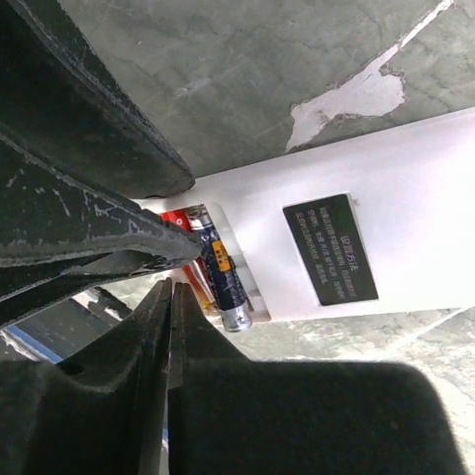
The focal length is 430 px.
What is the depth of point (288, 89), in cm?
11.5
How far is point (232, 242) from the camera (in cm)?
13.0
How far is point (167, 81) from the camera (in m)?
0.123
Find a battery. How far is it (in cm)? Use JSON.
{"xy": [220, 269], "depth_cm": 13.6}
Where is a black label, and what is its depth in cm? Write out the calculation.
Location: (322, 222)
Edges: (304, 261), (362, 243)
Size in the image = √((362 - 304)² + (261 - 243)²) = 61 px
Actual size ≈ 1.6 cm
Distance = focal length × actual size / size in the image = 430 × 1.6 / 61 = 11.3 cm
